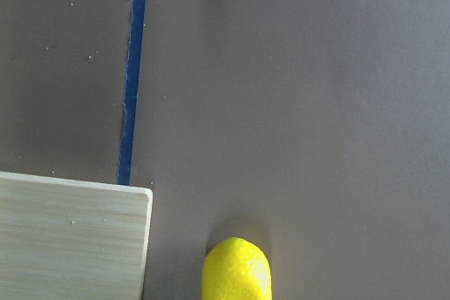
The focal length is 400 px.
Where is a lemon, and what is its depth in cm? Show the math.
Location: (235, 272)
Edge pixels: (202, 276), (270, 276)
Size in pixels = 270 - 202 = 68 px
True size ≈ 5.0 cm
Distance = focal length * true size / size in pixels = 400 * 5.0 / 68 = 29.4 cm
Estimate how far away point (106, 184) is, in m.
0.317
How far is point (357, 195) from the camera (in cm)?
32.7
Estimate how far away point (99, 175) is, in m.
0.320
